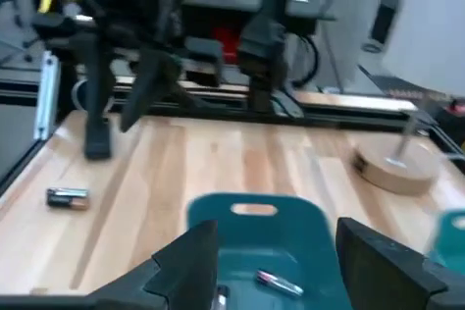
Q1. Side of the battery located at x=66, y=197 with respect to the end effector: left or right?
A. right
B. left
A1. B.

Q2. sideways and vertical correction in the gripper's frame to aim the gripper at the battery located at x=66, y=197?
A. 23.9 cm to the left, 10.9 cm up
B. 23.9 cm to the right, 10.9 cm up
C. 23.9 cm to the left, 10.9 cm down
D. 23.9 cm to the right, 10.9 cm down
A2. C.

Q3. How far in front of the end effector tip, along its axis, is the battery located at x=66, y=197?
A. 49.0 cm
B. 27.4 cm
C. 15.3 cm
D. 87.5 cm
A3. B.

